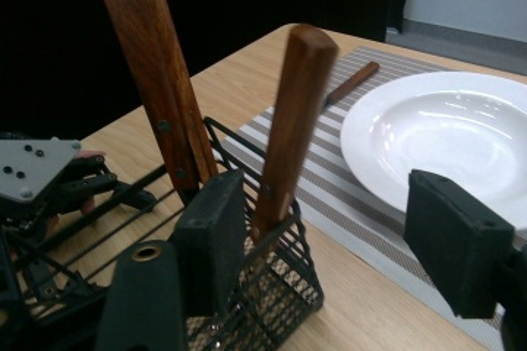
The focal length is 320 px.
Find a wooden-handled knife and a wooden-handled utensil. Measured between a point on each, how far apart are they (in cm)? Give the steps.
Wooden-handled knife: pixel (312, 47), depth ≈ 8.5 cm
Wooden-handled utensil: pixel (139, 16), depth ≈ 13.4 cm
Difference across the image ≈ 7.8 cm
Depth difference = 13.4 - 8.5 = 4.9 cm
Straight-line distance = sqrt(difference across the image^2 + depth difference^2) = sqrt(7.8^2 + 4.9^2) = 9.2 cm
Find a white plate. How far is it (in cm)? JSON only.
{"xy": [472, 127], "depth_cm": 32.5}
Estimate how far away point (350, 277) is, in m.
0.24
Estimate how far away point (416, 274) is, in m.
0.24
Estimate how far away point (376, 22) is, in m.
1.41
